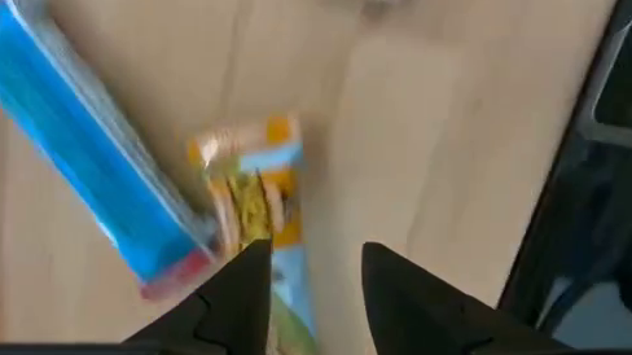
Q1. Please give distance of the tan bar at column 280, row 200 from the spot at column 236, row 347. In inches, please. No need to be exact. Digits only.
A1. 5

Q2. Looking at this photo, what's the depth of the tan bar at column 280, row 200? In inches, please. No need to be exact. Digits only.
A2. 7

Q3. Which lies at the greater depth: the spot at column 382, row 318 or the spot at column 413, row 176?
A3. spot at column 413, row 176

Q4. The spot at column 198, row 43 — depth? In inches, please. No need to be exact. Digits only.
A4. 7

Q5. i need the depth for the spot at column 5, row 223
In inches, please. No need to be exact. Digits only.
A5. 7

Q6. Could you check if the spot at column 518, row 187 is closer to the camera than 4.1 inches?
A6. No.

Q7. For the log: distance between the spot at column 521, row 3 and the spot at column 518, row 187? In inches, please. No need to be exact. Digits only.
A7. 3

